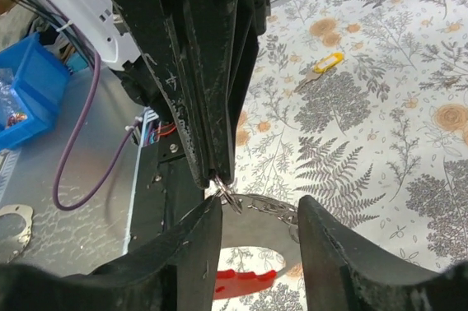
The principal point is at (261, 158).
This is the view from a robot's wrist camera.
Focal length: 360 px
Give the vector from the gripper fingertips to the yellow tag in inches, in the camera frame with x right, y down, z forward.
=> (4.5, -6.7, 15.7)
